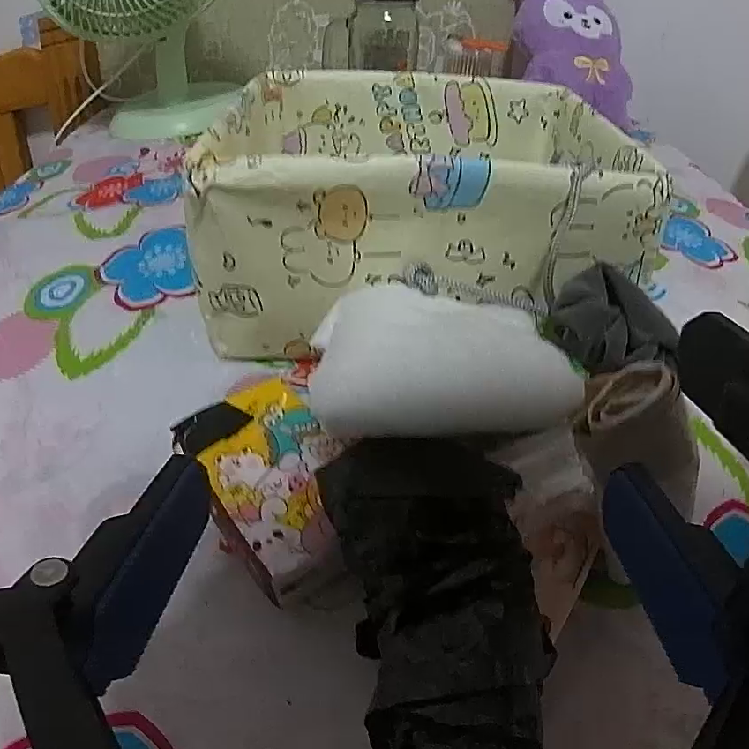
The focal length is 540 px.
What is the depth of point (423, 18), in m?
0.626
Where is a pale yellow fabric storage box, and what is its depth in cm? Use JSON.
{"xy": [336, 180], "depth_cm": 18.6}
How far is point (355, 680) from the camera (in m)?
0.134
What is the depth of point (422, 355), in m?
0.146
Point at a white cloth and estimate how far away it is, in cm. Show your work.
Location: (409, 363)
Endpoints: (322, 360), (567, 360)
Apparent size = 567 − 322 = 245 px
True size ≈ 6.8 cm
Depth = focal length × true size / apparent size = 540 × 6.8 / 245 = 15.0 cm
